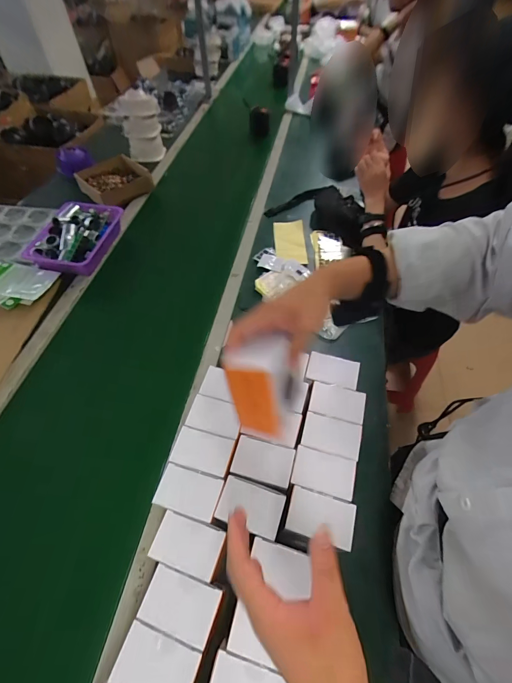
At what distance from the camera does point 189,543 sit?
1.505 ft

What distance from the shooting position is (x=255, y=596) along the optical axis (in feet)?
0.83

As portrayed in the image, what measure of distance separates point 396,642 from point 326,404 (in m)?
0.36

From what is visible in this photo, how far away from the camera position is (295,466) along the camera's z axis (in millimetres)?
517

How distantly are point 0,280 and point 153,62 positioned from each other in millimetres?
2185

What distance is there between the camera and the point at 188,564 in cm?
44.5

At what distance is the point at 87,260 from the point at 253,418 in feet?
2.60

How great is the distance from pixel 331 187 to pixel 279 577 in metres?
1.20

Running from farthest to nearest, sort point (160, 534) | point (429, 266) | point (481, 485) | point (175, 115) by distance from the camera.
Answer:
1. point (175, 115)
2. point (160, 534)
3. point (429, 266)
4. point (481, 485)

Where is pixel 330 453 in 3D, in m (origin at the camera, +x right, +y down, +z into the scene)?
(0.126, 0.190, 0.530)

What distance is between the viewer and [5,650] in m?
0.78

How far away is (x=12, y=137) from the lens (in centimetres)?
161.5

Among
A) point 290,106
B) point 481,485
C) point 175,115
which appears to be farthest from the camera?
point 290,106

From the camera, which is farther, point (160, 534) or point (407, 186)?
point (407, 186)

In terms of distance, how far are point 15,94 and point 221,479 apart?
2.65 metres

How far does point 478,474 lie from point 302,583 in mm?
289

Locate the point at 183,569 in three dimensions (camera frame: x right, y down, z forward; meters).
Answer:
(-0.102, 0.321, 0.442)

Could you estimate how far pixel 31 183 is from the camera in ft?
5.49

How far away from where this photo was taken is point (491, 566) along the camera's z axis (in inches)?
10.26

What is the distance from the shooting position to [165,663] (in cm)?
38.9

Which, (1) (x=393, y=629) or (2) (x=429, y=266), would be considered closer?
(2) (x=429, y=266)

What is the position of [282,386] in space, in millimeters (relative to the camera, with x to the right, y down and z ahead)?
(33, 55, 387)

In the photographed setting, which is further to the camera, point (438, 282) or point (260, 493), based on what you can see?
point (260, 493)
